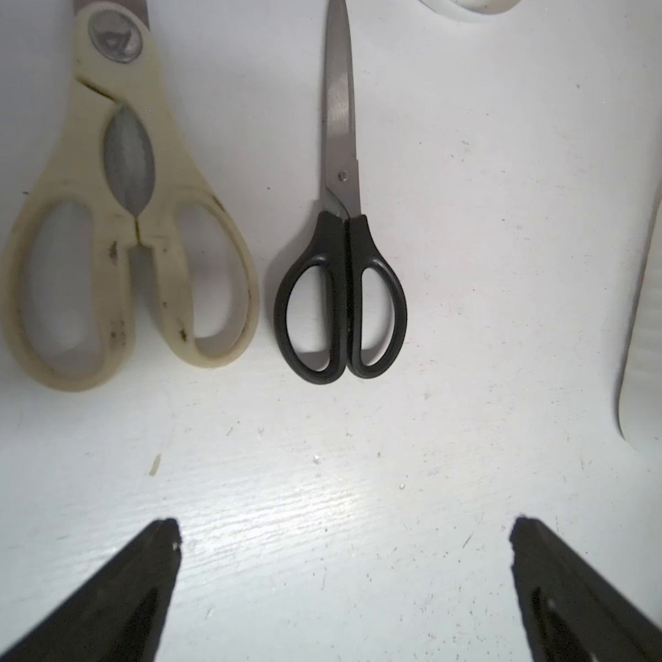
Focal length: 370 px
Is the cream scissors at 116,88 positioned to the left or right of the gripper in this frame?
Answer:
left
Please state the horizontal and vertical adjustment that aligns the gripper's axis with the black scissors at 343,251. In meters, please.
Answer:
0.002 m to the left, 0.039 m up
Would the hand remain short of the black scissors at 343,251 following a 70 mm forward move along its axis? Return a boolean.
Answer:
true
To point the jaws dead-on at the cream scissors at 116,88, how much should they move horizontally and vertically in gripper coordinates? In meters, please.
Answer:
0.078 m to the left, 0.098 m up
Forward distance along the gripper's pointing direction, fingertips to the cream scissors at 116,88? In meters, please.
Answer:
around 0.084 m
